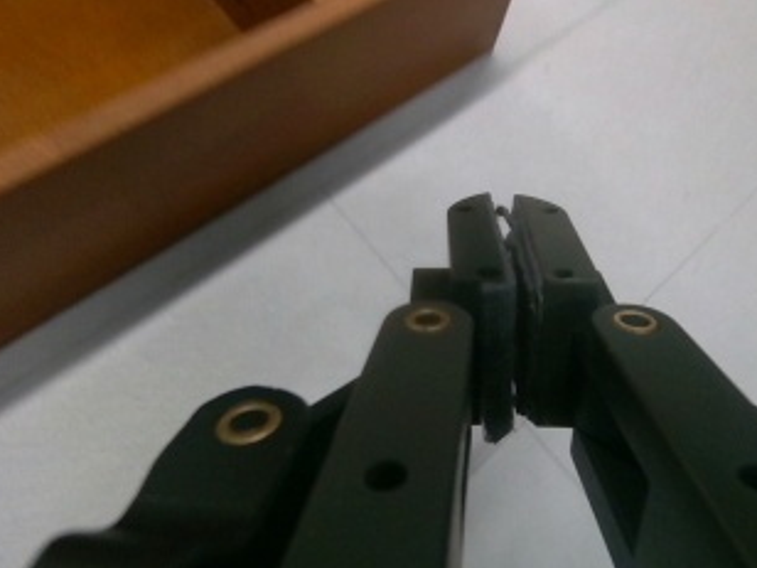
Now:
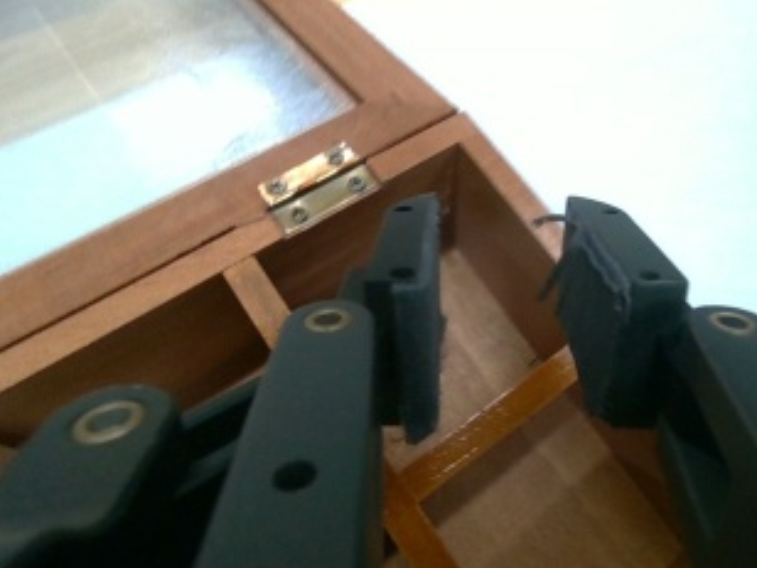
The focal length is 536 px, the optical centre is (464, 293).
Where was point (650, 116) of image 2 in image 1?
out of view
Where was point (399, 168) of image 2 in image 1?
out of view
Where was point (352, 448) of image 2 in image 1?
on the gripper
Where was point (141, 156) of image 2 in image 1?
out of view
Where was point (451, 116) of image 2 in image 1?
out of view
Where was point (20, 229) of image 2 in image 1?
out of view
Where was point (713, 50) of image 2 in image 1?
out of view
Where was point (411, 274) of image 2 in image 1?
on the gripper
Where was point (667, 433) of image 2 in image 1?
on the gripper
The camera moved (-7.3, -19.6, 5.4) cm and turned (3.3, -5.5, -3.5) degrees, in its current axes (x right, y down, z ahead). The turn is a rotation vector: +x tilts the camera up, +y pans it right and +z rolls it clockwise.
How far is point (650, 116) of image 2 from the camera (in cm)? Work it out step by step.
Same point in image 1: out of view, so can't triangulate
Depth ~ 20.9 cm
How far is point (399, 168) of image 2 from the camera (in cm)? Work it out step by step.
Same point in image 1: out of view, so can't triangulate
Depth ~ 12.8 cm
